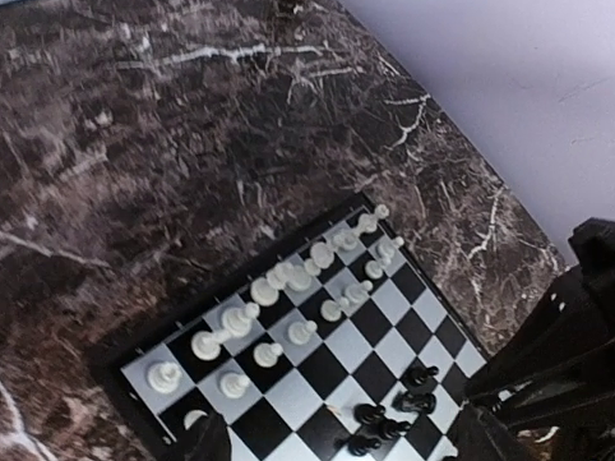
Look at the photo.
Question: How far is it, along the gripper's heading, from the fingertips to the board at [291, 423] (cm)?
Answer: 11.6 cm

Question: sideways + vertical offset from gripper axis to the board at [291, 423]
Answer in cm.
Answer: left: 3.0 cm, down: 14.8 cm

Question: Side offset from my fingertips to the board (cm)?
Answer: left: 3.0 cm

